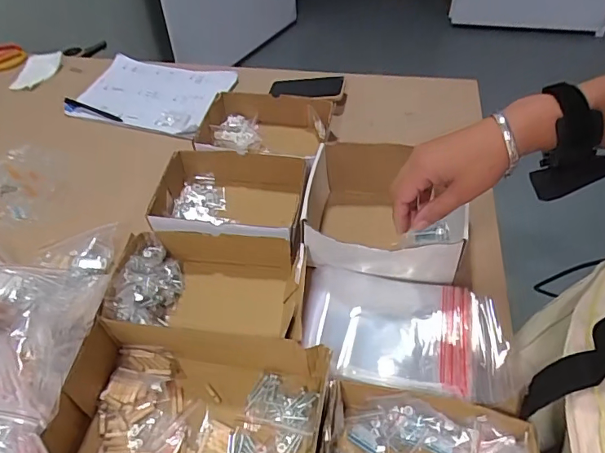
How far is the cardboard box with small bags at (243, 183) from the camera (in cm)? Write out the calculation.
Edges: (156, 187), (302, 198)
Real span ≈ 23.2 cm
Span in the image = √((302 − 156)² + (198 − 187)²) = 146 px
Focal length ≈ 470 px
Distance from the camera = focal length × real span / span in the image = 470 × 23.2 / 146 = 74.7 cm
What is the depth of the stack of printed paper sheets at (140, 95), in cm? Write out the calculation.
Edges: (64, 112), (237, 75)
Real span ≈ 35.6 cm
Span in the image = √((237 − 64)² + (112 − 75)²) = 177 px
Distance from the camera = focal length × real span / span in the image = 470 × 35.6 / 177 = 94.5 cm
